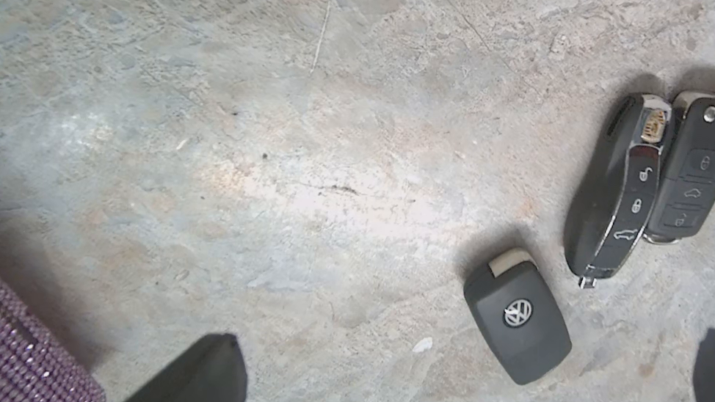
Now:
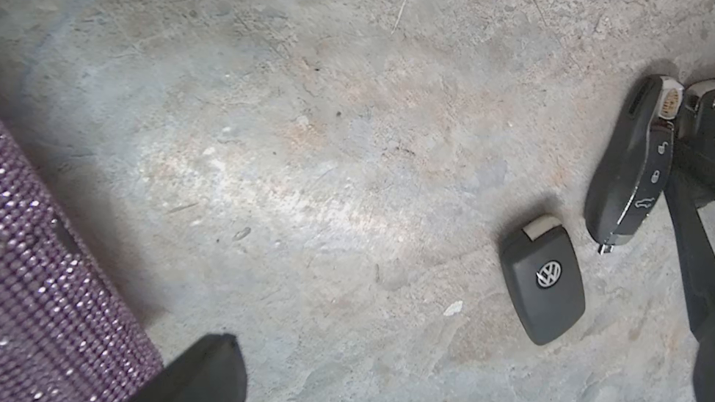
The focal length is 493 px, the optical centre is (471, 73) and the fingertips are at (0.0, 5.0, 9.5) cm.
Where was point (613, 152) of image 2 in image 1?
[592, 178]
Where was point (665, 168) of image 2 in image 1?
[649, 196]
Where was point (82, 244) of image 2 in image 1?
[6, 295]
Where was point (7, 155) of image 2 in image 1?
out of view
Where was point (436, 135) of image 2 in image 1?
[376, 171]
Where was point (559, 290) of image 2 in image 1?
[532, 329]
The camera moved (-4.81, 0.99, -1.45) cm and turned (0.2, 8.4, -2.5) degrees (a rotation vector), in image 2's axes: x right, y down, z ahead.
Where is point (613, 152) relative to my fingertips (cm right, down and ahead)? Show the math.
In image 1: (592, 178)
Lens distortion: small
Without the rotation = (592, 178) rotated by (-0.2, -8.4, 2.5) degrees = (513, 181)
Disparity in x = 513 - 613 = -100 px
Pixels from centre = 513 - 471 = 42 px
Depth = (focal length × move right - pixels from centre × move ahead) / disparity = (493 × (-4.81) - 42 × (-1.45)) / (-100) = (-2371.33 - (-60.9)) / (-100) = -2310.43 / (-100) = 23.1 cm
Right of the camera ≈ 6.7 cm
Down from the camera ≈ 3.5 cm
Offset = (right, down, depth) - fingertips = (6.7, 3.5, 23.1) - (0.0, 5.0, 9.5) = (6.7, -1.5, 13.6) cm
Between the fingers? no
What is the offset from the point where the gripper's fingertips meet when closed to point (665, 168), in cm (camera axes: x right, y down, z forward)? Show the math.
In image 1: (649, 196)
Lens distortion: small
Without the rotation = (649, 196) rotated by (-0.2, -8.4, 2.5) degrees = (566, 199)
Disparity in x = 566 - 665 = -99 px
Pixels from centre = 566 - 471 = 95 px
Depth = (focal length × move right - pixels from centre × move ahead) / disparity = (493 × (-4.81) - 95 × (-1.45)) / (-99) = (-2371.33 - (-137.75)) / (-99) = -2233.58 / (-99) = 22.6 cm
Right of the camera ≈ 8.9 cm
Down from the camera ≈ 4.1 cm
Offset = (right, down, depth) - fingertips = (8.9, 4.1, 22.6) - (0.0, 5.0, 9.5) = (8.9, -0.9, 13.1) cm
Between the fingers? no
